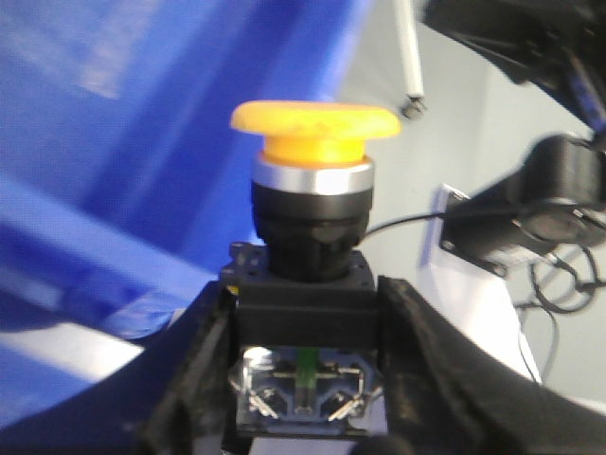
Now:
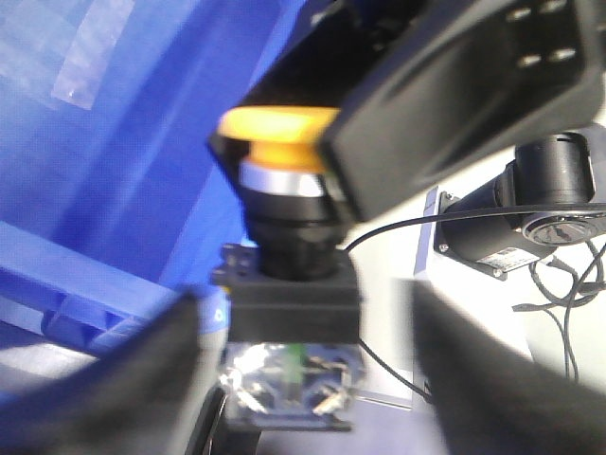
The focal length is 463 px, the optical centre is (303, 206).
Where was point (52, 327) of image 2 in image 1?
[72, 303]
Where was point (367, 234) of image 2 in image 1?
[375, 230]
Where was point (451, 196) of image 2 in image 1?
[457, 195]
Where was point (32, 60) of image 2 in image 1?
[62, 50]
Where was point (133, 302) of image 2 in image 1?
[151, 276]
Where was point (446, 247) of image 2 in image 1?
[451, 245]
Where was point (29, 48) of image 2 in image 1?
[60, 39]
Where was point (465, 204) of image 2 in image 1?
[472, 203]
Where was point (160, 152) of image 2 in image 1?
[179, 143]
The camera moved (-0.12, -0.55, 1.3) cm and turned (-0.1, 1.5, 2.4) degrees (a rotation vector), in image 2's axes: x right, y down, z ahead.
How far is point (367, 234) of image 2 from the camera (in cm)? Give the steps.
Match in image 1: (375, 230)
Lens distortion: small
With the camera's turn undone = (375, 230) rotated by (0.1, -1.5, -2.4) degrees = (364, 226)
Disparity in y = 226 - 234 = -8 px, too small to triangulate
Estimated depth: about 50.5 cm
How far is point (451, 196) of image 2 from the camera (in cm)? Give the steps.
Match in image 1: (457, 195)
Lens distortion: small
With the camera's turn undone = (457, 195) rotated by (0.1, -1.5, -2.4) degrees = (443, 188)
Disparity in x = 443 - 451 = -8 px, too small to triangulate
Estimated depth: about 52.7 cm
